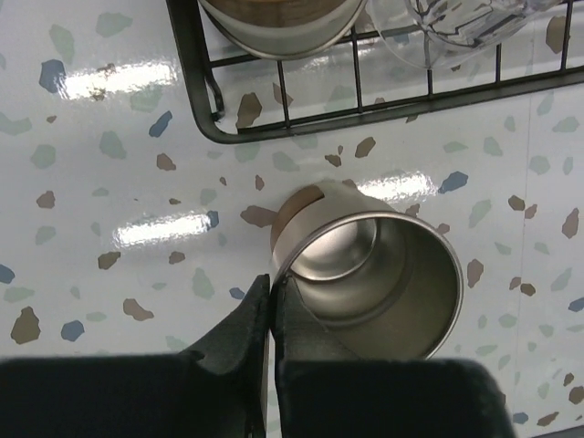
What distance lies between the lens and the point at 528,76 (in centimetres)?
20.0

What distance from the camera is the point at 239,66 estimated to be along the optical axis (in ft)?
0.59

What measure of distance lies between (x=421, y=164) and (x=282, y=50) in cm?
10.7

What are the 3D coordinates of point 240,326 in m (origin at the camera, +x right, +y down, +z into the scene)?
(-0.015, 0.027, 0.092)

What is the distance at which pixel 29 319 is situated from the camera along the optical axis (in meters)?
0.21

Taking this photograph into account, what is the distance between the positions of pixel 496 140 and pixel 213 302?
19.8 cm

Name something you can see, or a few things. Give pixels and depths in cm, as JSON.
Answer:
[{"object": "brown cup", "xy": [383, 274], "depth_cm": 18.8}]

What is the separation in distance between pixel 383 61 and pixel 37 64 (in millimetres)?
172

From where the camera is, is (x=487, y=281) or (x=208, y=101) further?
(x=487, y=281)

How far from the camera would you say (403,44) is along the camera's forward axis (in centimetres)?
18.2

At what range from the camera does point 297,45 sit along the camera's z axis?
0.459 ft

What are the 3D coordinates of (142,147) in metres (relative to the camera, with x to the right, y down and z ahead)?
(-0.082, -0.039, 0.187)

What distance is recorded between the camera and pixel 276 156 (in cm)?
19.8

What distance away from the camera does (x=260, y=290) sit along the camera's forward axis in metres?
0.12

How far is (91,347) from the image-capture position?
8.63 inches

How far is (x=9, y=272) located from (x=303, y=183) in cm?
17.4

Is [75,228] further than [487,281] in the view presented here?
No

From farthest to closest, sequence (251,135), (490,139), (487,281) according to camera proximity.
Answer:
1. (487,281)
2. (490,139)
3. (251,135)
